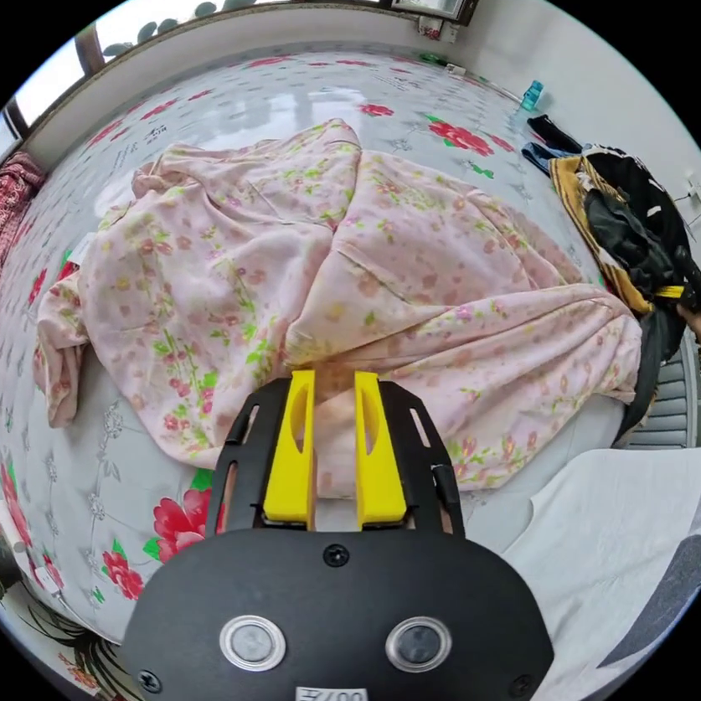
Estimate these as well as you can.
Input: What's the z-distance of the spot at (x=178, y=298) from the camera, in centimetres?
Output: about 17.1 cm
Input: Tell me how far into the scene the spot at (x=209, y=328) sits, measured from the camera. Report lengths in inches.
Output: about 6.9 in
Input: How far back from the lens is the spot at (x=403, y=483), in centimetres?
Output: about 6.7 cm
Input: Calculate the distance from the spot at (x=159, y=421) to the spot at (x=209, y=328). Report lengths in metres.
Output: about 0.100 m
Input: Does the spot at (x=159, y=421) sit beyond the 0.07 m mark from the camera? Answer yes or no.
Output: yes
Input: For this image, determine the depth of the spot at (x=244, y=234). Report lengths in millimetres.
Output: about 200 mm
